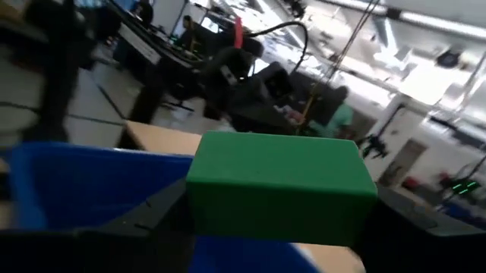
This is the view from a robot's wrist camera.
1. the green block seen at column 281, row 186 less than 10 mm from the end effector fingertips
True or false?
false
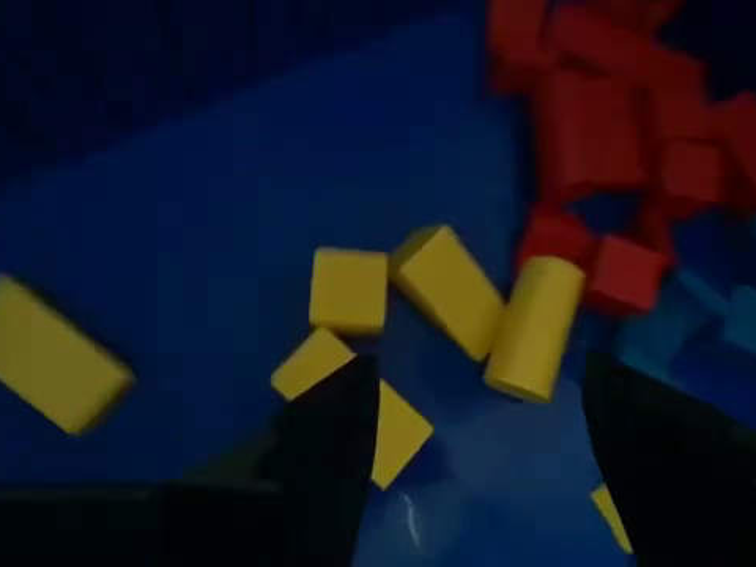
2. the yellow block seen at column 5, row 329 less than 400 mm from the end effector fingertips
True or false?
true
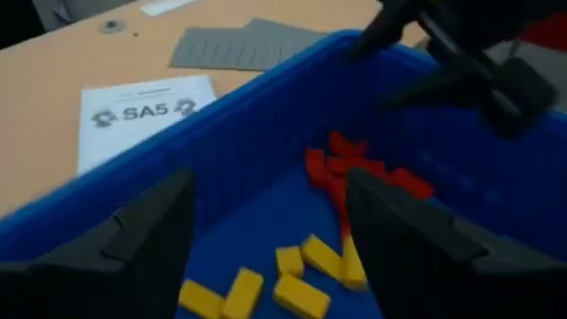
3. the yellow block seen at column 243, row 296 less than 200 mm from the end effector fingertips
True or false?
false
